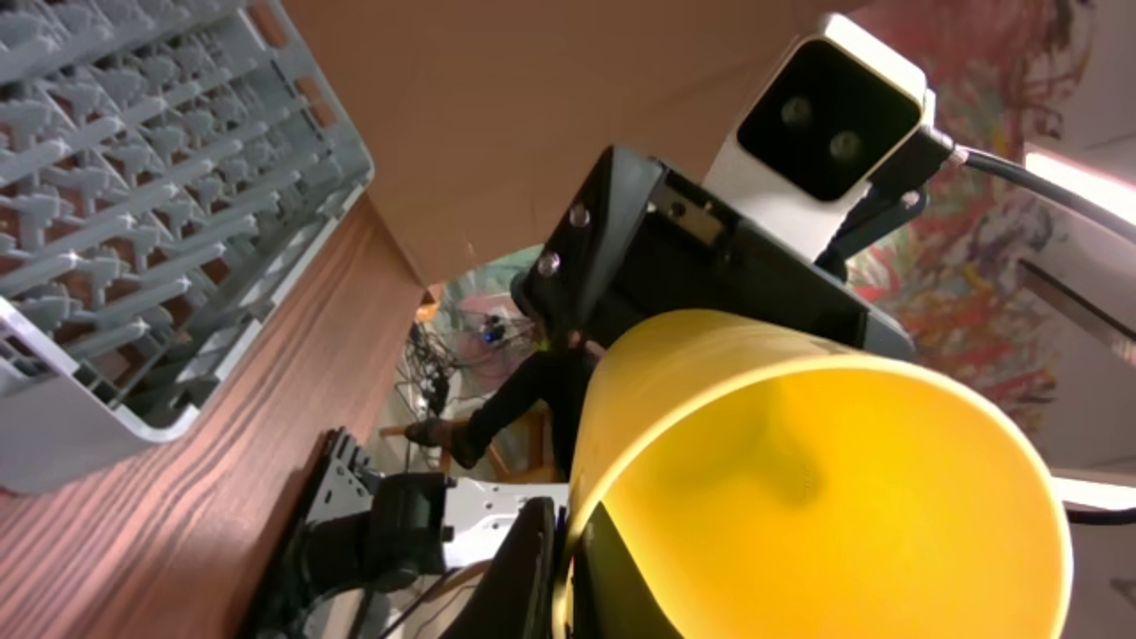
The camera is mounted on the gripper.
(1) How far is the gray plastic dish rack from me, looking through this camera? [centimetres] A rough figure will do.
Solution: approximately 50 cm
